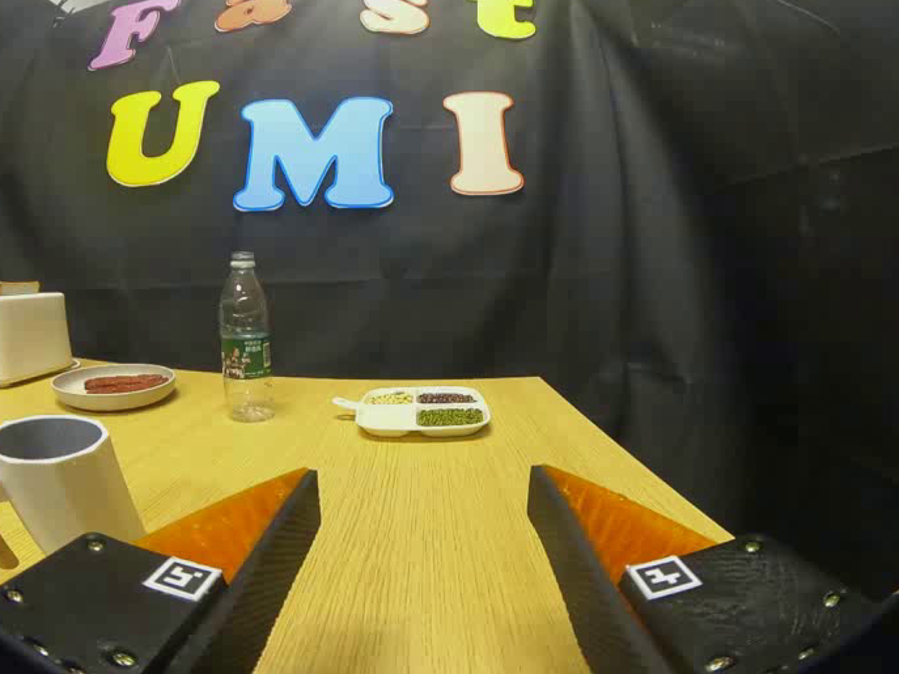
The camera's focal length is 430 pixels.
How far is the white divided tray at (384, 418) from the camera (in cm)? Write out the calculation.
True size ≈ 15.0 cm
Edges: (355, 413), (488, 410)
Apparent size = √((488 - 355)² + (413 - 410)²) = 133 px
Distance from the camera = focal length × true size / apparent size = 430 × 15.0 / 133 = 48.5 cm
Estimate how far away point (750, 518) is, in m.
0.48
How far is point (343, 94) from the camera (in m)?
0.84
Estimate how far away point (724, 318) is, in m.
0.59
